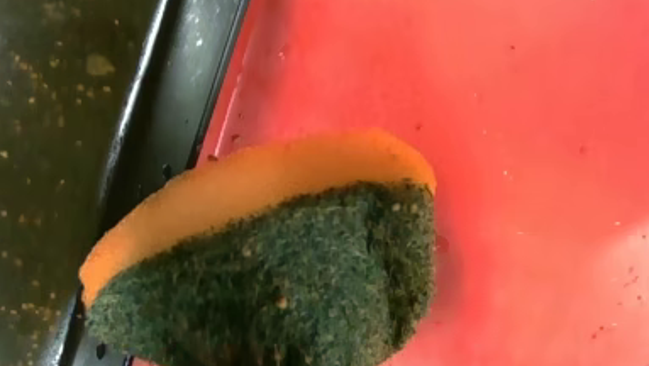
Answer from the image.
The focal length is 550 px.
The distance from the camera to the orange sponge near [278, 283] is 0.074 meters.
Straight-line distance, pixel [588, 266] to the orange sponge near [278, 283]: 0.151 meters.
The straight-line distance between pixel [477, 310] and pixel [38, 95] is 0.137 meters.
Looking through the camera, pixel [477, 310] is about 0.173 meters away.
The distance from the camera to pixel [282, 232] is 0.074 meters.
